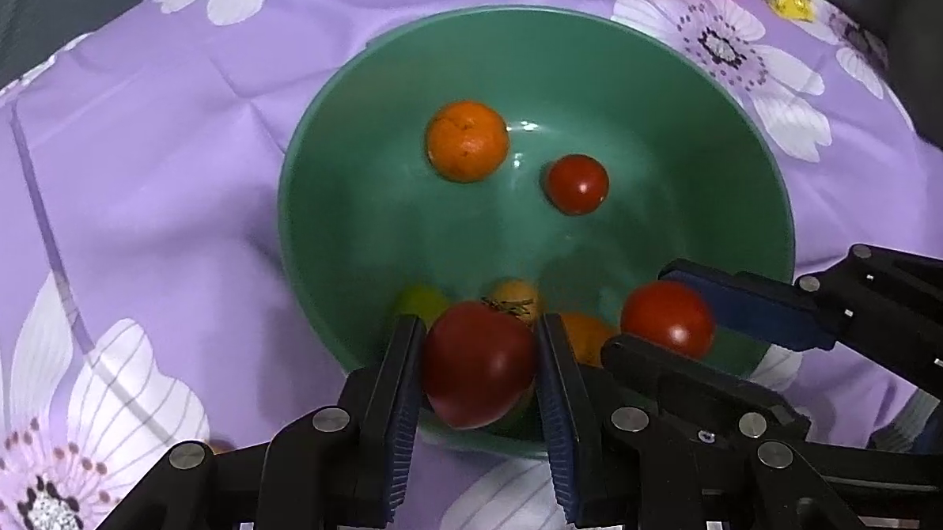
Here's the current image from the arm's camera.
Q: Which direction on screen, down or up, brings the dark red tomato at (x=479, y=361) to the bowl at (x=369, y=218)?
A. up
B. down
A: A
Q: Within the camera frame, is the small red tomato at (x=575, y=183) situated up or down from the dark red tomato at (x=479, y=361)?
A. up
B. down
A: A
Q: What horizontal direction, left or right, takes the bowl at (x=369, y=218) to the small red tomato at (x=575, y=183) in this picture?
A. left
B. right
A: B
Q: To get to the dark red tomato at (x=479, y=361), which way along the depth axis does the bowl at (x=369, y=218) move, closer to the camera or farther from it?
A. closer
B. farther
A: A
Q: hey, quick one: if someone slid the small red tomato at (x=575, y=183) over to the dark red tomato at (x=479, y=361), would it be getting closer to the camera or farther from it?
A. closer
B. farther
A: A
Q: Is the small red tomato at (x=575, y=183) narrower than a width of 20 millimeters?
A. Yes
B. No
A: B
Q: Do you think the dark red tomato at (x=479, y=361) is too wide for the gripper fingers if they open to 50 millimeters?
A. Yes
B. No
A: B
